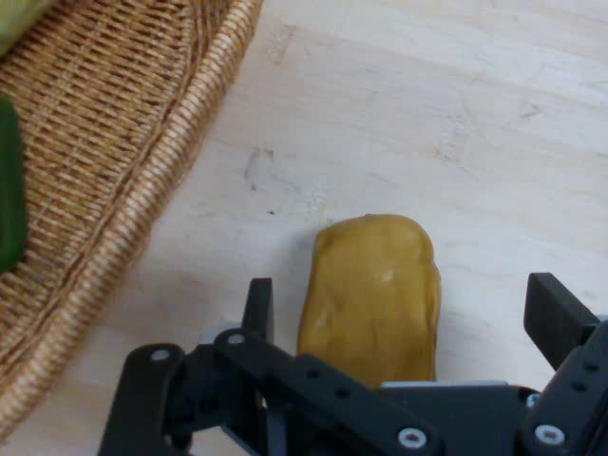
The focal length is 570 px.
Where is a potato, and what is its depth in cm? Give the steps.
Location: (371, 294)
Edges: (307, 295), (439, 305)
Apparent size = √((439 − 307)² + (305 − 295)²) = 132 px
True size ≈ 4.9 cm
Distance = focal length × true size ÷ apparent size = 570 × 4.9 ÷ 132 = 21.2 cm
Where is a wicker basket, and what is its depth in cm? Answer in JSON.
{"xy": [142, 189], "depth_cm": 18.9}
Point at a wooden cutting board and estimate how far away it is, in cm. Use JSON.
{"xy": [457, 114], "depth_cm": 27.7}
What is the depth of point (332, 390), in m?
0.108
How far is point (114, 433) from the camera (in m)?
0.101
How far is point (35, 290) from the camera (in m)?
0.254
